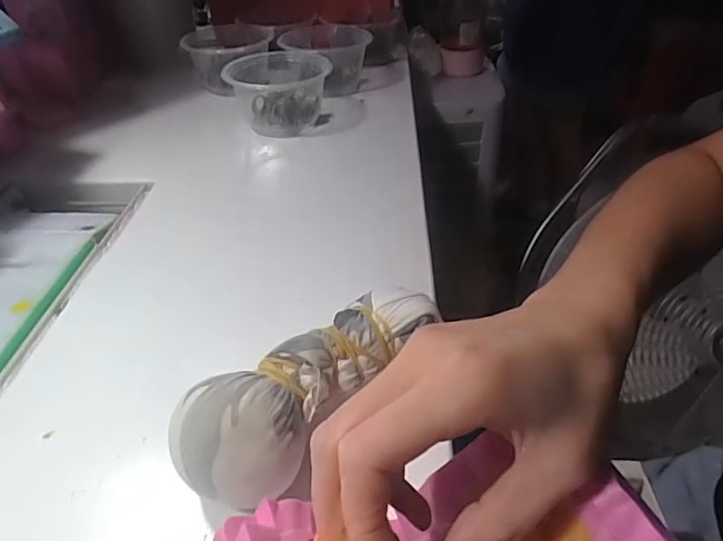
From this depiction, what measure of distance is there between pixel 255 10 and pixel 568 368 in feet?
2.67

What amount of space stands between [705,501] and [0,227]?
565 mm

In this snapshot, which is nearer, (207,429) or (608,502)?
(608,502)

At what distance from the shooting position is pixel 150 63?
77.6 centimetres

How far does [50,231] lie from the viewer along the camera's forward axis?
1.343ft

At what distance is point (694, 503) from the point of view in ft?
1.11

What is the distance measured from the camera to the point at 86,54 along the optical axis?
69.3 cm

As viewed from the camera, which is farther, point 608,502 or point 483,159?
point 483,159

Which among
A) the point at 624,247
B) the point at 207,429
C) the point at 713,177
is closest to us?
the point at 207,429

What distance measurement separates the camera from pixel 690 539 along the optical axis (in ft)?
1.04

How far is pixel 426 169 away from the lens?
0.86 m

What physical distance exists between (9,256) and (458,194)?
698 mm

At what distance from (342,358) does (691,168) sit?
0.23 m

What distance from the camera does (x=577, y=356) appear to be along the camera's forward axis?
16.9 centimetres

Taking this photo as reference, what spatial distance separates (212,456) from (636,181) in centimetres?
28.0

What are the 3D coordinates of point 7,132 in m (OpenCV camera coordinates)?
(-0.376, -0.147, 0.540)

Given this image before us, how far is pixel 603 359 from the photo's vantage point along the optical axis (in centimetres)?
17.2

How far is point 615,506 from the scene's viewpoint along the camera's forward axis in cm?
16.4

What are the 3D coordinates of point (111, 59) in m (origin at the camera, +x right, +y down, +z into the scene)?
(-0.366, -0.310, 0.745)

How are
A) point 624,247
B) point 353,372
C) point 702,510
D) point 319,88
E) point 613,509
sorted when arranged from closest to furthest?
point 613,509 → point 624,247 → point 353,372 → point 702,510 → point 319,88

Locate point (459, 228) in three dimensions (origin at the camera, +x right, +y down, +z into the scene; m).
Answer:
(0.187, -0.079, 0.972)

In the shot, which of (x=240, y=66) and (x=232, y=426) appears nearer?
(x=232, y=426)

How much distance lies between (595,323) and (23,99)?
2.318 feet
